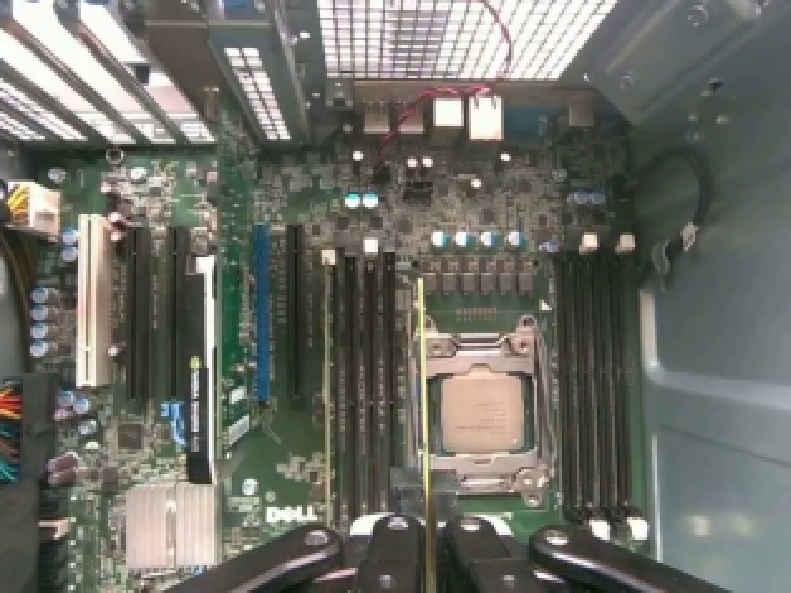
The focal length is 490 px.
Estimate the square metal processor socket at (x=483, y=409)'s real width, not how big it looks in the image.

I'd estimate 1.7 in.

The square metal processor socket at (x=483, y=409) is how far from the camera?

Its depth is about 10.0 in.

